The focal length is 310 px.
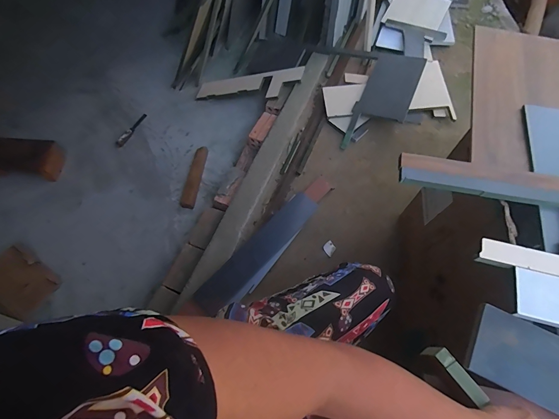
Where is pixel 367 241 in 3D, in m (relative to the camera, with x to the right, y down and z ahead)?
(0.322, 0.117, 1.135)

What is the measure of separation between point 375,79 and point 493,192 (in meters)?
1.054

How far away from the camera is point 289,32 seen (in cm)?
190.9

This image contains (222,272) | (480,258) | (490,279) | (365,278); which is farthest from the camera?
(222,272)

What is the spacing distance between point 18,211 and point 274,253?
1251mm

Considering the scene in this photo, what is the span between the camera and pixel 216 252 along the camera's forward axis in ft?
3.532

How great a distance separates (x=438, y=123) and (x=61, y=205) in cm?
180.4

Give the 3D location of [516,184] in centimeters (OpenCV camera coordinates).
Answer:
(42.5, -4.5, 55.3)

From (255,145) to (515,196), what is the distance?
3.434 feet

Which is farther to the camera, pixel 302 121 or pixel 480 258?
pixel 302 121

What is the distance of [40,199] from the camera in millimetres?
1468

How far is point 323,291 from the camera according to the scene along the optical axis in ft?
1.691

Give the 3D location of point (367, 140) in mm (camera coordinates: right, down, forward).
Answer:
(388, -303, 1354)

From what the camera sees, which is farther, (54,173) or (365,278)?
(54,173)

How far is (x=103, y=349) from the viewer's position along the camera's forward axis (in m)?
0.155

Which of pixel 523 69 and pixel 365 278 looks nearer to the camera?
pixel 365 278

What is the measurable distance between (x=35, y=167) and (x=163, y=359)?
5.670ft

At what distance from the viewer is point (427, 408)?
0.305 m

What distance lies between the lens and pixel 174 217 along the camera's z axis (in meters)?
1.359

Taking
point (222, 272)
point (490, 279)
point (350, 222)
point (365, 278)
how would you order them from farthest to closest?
point (350, 222)
point (222, 272)
point (490, 279)
point (365, 278)

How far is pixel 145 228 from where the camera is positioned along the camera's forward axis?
4.688 ft

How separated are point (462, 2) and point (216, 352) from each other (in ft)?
7.829

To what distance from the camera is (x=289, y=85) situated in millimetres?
1495
